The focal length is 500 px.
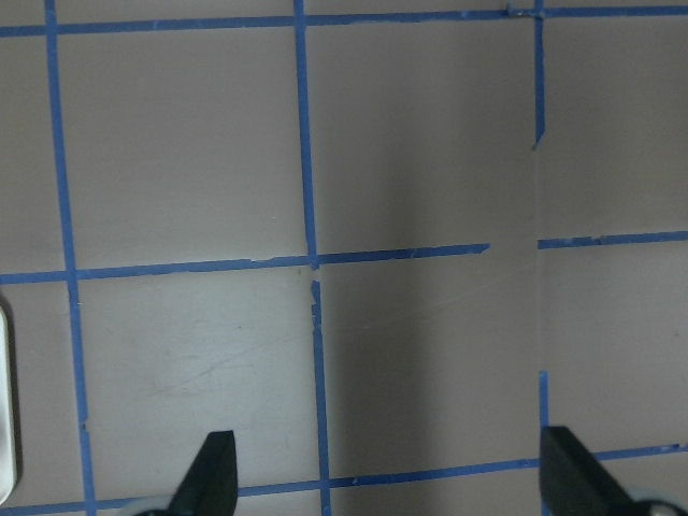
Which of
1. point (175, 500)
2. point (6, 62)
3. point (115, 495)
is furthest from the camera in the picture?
point (115, 495)

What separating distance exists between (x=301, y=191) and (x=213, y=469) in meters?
0.405

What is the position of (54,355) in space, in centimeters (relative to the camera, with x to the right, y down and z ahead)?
(-29.5, 9.6, 50.2)

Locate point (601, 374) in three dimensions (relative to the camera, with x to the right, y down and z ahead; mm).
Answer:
(279, 126, 547)

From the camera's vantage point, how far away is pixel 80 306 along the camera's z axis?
1.642 feet

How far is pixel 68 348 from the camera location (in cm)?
50.2

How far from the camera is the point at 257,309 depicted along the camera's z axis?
0.514 m

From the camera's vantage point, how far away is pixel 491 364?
53.7cm

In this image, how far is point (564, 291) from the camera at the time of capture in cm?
53.7

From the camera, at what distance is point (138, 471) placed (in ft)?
1.692

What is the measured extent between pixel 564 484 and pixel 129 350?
471mm

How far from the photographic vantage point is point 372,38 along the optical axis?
1.653ft

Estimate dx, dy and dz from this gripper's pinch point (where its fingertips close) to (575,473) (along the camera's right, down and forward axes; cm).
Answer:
(4.4, -0.5, -3.8)

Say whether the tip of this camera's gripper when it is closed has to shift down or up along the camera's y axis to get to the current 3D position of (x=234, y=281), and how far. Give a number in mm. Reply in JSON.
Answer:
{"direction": "up", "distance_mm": 36}

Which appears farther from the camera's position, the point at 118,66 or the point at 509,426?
the point at 509,426

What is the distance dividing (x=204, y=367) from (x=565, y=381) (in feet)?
1.272

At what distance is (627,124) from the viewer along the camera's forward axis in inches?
20.85

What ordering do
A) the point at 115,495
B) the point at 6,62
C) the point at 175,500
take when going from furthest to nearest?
1. the point at 115,495
2. the point at 6,62
3. the point at 175,500

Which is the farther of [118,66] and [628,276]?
[628,276]

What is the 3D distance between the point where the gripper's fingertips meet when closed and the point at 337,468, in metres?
0.407

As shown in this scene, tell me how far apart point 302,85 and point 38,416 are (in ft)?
1.409

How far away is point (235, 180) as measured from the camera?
504mm

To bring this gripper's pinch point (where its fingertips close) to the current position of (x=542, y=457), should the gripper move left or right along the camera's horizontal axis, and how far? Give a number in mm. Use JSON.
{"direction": "right", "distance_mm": 44}

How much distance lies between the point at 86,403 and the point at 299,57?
0.412 metres

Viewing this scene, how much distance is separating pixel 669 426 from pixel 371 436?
1.105 feet

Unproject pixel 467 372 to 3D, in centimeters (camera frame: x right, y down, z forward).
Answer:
(12.9, 12.1, 53.5)

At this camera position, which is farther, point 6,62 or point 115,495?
point 115,495
